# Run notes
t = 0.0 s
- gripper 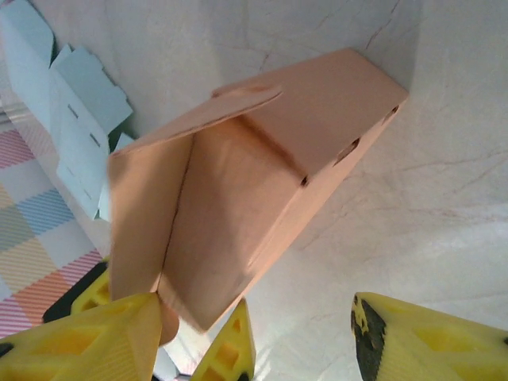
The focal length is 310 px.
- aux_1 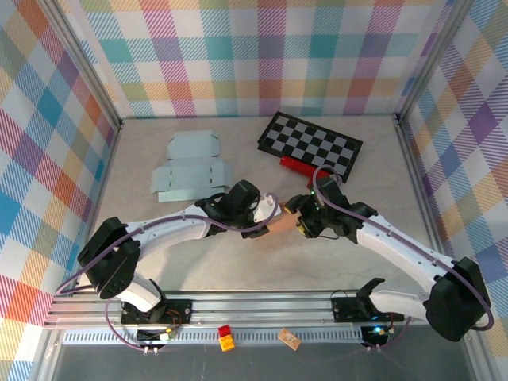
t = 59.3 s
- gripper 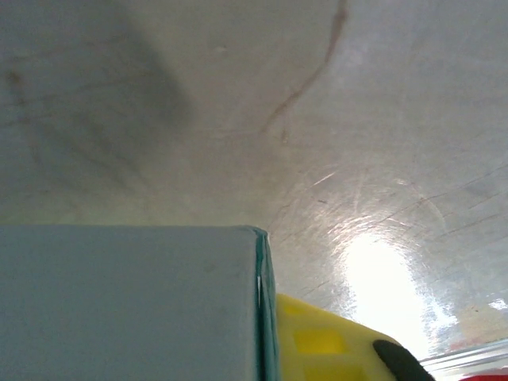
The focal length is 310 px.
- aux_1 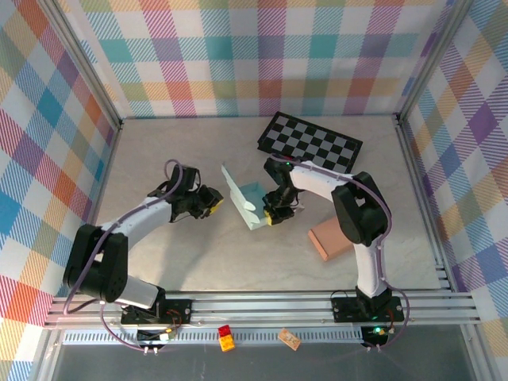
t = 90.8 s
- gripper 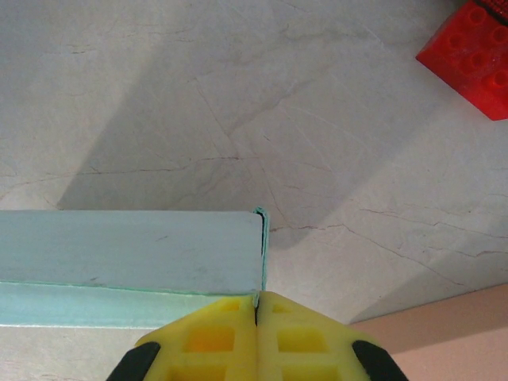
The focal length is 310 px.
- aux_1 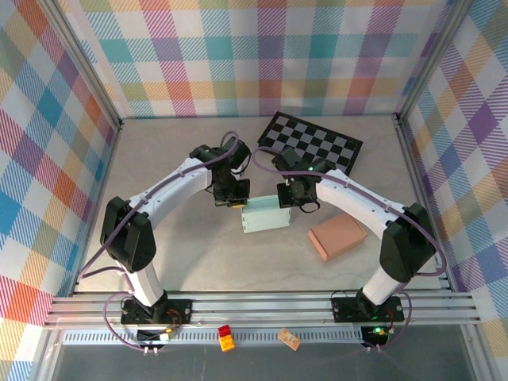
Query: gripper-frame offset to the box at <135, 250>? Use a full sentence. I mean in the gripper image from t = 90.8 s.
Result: The TCP reaches the box at <135, 250> after a tool-frame translation of 1.5 inches to the left, 0.5 inches up and 0.4 inches forward.
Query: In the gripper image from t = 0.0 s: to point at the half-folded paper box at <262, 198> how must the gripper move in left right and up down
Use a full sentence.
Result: The gripper is lined up with the half-folded paper box at <262, 198> once it moves 0.1 inches to the right and 1.1 inches up.
